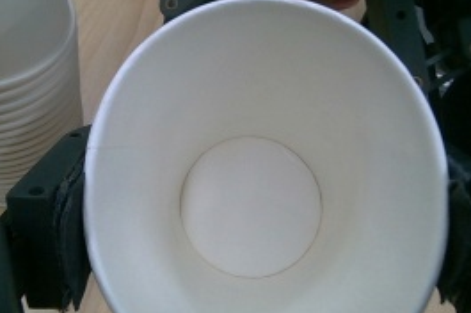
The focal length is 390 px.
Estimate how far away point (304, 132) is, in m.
0.11
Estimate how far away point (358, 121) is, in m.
0.09
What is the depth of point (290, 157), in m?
0.12
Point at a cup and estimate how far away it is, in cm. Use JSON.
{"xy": [263, 187], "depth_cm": 11.8}
